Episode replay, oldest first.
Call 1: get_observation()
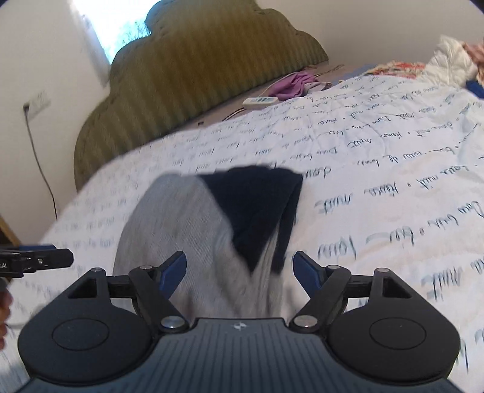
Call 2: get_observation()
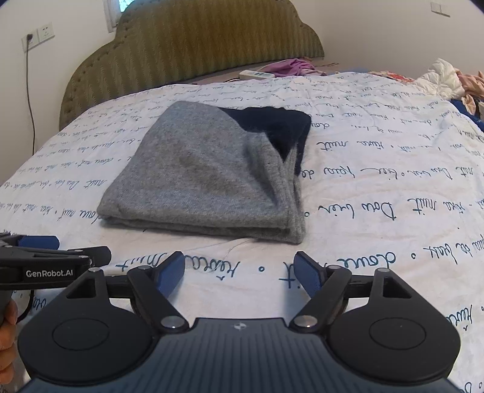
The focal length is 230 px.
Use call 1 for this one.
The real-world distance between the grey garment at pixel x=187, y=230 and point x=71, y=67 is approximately one thousand one hundred forty-two millimetres.
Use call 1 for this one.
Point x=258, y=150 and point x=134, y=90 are eight hundred fifty-five millimetres apart.
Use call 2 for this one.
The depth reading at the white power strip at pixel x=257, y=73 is eight hundred eighty-three millimetres.
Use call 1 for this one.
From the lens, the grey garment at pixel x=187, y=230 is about two hundred forty-two millimetres away.
